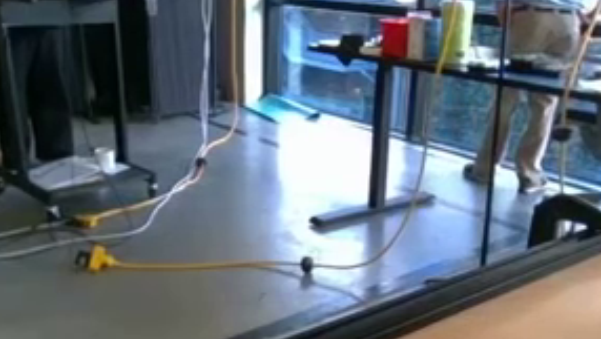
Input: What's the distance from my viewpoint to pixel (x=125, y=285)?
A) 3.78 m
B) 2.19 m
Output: B
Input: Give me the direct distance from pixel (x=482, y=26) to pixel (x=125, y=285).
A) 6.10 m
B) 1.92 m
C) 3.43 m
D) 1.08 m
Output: B
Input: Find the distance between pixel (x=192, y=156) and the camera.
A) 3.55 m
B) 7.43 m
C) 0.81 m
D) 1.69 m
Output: A
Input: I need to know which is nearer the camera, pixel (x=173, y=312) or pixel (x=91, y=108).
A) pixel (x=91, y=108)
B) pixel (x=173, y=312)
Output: B
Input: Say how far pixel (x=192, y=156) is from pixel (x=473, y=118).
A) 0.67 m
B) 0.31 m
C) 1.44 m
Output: C
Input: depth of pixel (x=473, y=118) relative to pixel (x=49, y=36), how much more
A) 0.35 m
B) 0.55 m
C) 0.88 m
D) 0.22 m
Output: B
